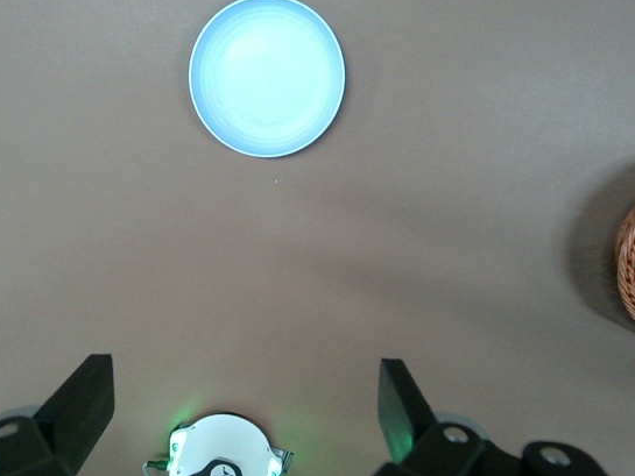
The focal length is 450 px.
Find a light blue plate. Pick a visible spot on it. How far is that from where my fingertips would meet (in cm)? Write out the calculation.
Where the fingertips would meet: pixel (246, 384), depth ≈ 16.4 cm
Light blue plate: pixel (267, 61), depth ≈ 58.2 cm
Forward = object depth - fingertip depth = 58.2 - 16.4 = 41.8 cm
Right of the fingertips ≈ 0.0 cm
Down from the fingertips ≈ -26.0 cm
Total distance = √(forward² + right² + down²) = √(41.8² + 0.0² + (-26.0)²) = 49.2 cm
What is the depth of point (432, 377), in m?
0.69
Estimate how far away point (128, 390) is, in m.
0.73
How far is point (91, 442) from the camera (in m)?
0.13
